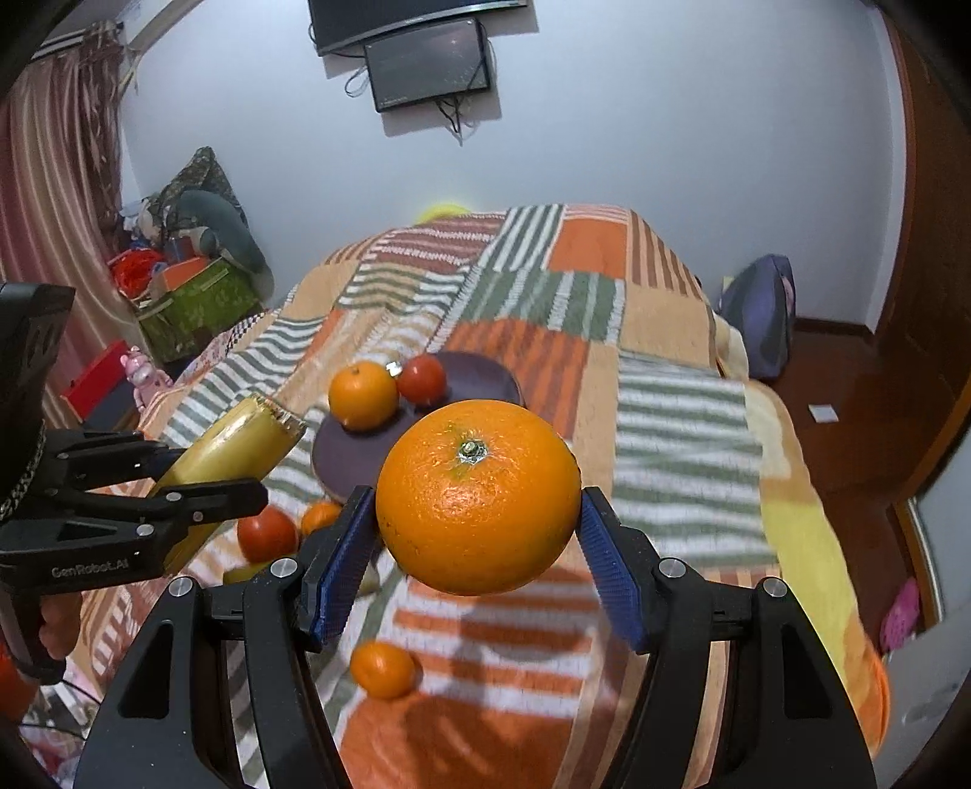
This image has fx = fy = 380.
the large orange at (478, 495), width
Measure in centimetres. A rough figure will do. -> Close to 6 cm.
Find the distance between the loose mandarin at (384, 669) and the large orange at (478, 495). Measure in centimetres. A rough figure will do. -> Looks like 14 cm.
So how far away from us is the large orange at (478, 495) in this picture, in centimetres? A rough figure will do. -> The camera is 9 cm from the large orange at (478, 495).
